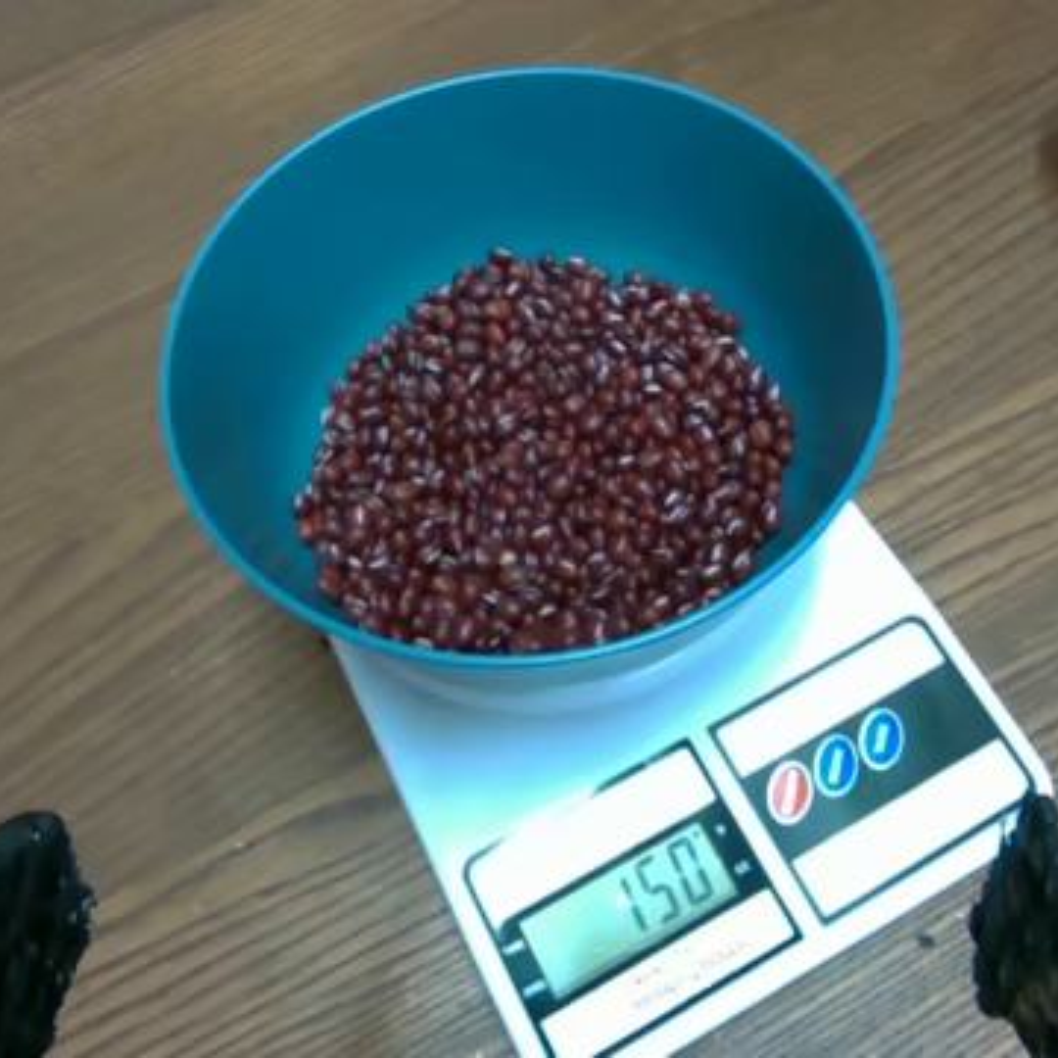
Suppose the right arm holds the blue bowl at pixel (589, 163) and the left arm holds the display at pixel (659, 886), each across its width. Which arm has its fingers farther apart, right arm or left arm?
Answer:
right arm
Scanned at equal distance, which of the blue bowl at pixel (589, 163) or the display would fill fewer pixels of a time-of-flight sensor's image?
Answer:
the display
